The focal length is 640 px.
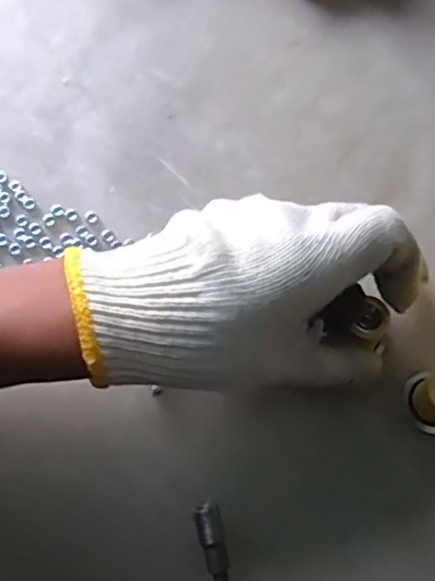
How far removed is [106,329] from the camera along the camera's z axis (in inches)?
9.84

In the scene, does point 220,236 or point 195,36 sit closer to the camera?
point 220,236

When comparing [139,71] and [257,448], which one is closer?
[257,448]

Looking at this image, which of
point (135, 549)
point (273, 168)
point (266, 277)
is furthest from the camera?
point (273, 168)

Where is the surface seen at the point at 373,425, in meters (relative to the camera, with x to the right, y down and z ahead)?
(0.079, 0.068, 0.321)

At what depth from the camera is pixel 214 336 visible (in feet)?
0.833

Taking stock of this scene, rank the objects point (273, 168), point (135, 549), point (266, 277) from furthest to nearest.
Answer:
point (273, 168) → point (135, 549) → point (266, 277)

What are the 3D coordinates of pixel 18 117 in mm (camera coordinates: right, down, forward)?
(-116, -101, 385)

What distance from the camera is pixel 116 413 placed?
0.312 metres

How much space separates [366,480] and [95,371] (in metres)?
0.150

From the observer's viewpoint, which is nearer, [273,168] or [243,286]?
[243,286]

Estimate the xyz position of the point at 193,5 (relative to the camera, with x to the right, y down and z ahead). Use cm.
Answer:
(-1.5, -18.3, 41.2)

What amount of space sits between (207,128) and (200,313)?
0.161 metres

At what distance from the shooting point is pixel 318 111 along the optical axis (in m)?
0.376

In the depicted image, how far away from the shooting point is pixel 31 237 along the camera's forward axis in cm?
35.1

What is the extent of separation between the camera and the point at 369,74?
0.386 meters

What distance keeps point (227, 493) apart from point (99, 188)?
179 millimetres

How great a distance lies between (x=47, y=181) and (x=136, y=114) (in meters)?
0.065

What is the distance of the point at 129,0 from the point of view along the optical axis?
41.7 centimetres

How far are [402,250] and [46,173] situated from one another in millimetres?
209

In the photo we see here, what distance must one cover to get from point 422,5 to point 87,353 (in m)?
0.316

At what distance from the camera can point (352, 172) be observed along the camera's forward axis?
0.362 meters

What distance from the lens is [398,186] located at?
1.188 ft
